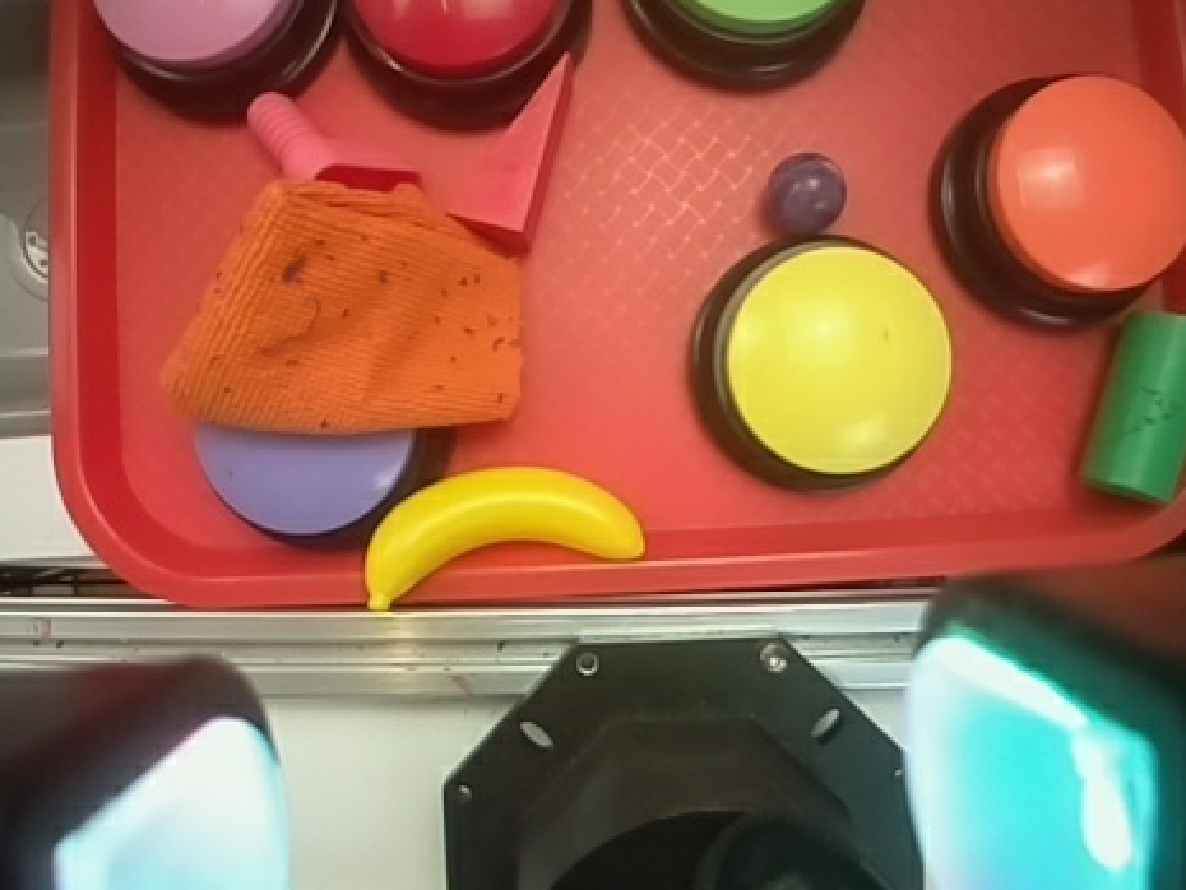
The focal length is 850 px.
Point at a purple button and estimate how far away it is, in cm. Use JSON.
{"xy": [302, 478], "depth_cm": 26.0}
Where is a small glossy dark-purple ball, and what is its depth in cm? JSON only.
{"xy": [804, 192], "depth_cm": 26.8}
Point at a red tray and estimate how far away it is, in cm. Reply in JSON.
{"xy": [598, 373], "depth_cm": 29.0}
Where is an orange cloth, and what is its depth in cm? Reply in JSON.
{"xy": [353, 309], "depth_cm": 22.5}
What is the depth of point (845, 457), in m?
0.261
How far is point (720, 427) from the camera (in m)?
0.277
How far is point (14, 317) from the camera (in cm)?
29.1
